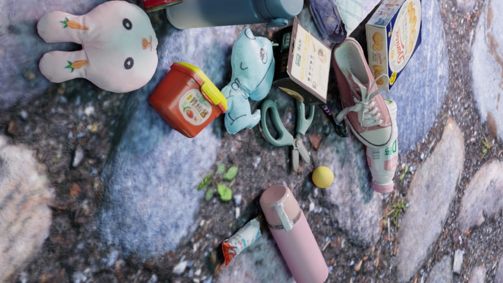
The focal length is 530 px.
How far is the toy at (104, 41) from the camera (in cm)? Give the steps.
Edges: (39, 60), (158, 59)
True size across the view ≈ 15.3 cm
Size in the image = √((158 - 39)² + (60 - 59)²) = 119 px
Distance = focal length · true size / size in the image = 530 · 15.3 / 119 = 68.1 cm
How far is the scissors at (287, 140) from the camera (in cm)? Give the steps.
Edges: (296, 101), (296, 172)
True size across the view ≈ 12.7 cm
Size in the image = 172 - 101 = 71 px
Distance = focal length · true size / size in the image = 530 · 12.7 / 71 = 94.8 cm
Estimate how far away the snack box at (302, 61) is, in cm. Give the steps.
Edges: (296, 17), (324, 103)
True size across the view ≈ 15.8 cm
Size in the image = √((324 - 296)² + (103 - 17)²) = 90 px
Distance = focal length · true size / size in the image = 530 · 15.8 / 90 = 93.0 cm
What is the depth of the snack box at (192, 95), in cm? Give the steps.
Edges: (173, 62), (222, 113)
True size across the view ≈ 10.2 cm
Size in the image = √((222 - 173)² + (113 - 62)²) = 71 px
Distance = focal length · true size / size in the image = 530 · 10.2 / 71 = 76.1 cm
